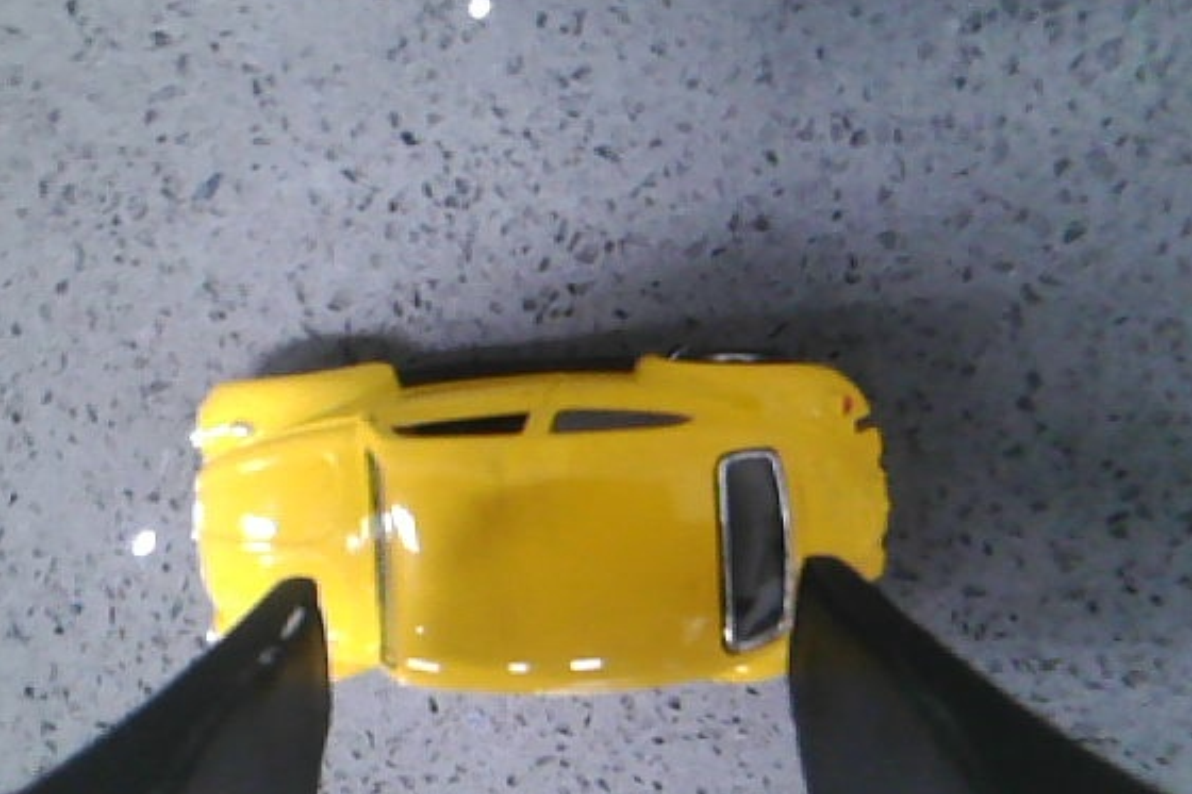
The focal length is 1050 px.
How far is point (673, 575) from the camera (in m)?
0.135
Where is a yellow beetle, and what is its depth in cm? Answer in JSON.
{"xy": [556, 528], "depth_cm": 13.6}
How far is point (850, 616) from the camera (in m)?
0.099
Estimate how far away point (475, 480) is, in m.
0.138
